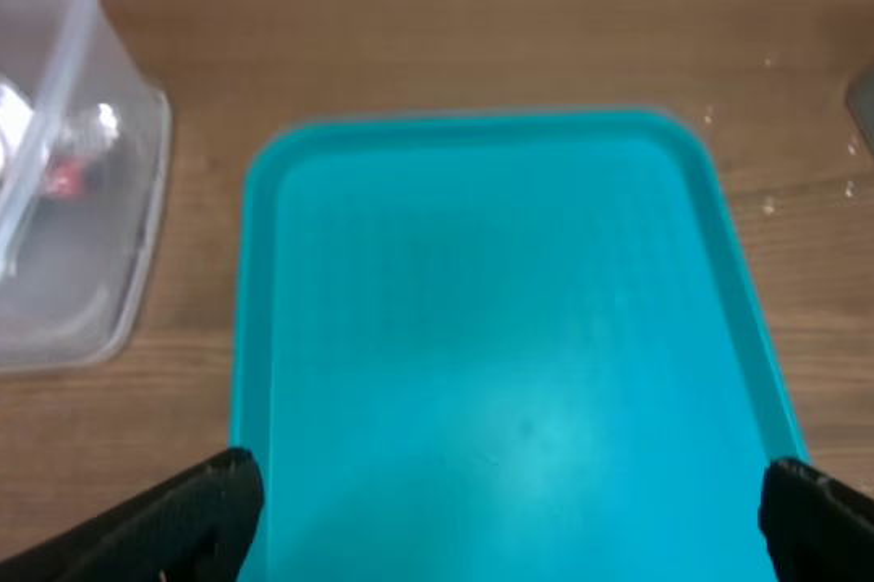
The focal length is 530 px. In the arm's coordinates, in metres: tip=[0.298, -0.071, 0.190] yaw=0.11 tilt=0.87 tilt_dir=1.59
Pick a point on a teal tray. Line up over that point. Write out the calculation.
Teal tray: at (513, 422)
Where the gripper would land: (467, 506)
Error right in the picture ≈ 0.024 m
Error up in the picture ≈ 0.044 m
Picture right, in the arm's axes = (cos(yaw), sin(yaw)) = (cos(0.11), sin(0.11)) = (0.994, 0.110)
Picture up, in the arm's axes = (-sin(yaw), cos(yaw)) = (-0.110, 0.994)
Move = error right · picture right + error up · picture up = 0.024 · (0.994, 0.110) + 0.044 · (-0.110, 0.994) = (0.019, 0.046) m
Goal = tip + move = (0.298, -0.071) + (0.019, 0.046) = (0.317, -0.025) m
Distance to move = √(0.019² + 0.046²) = 0.050 m
Lined up already (within 0.02 m)? 0.050 ≥ 0.02, so no
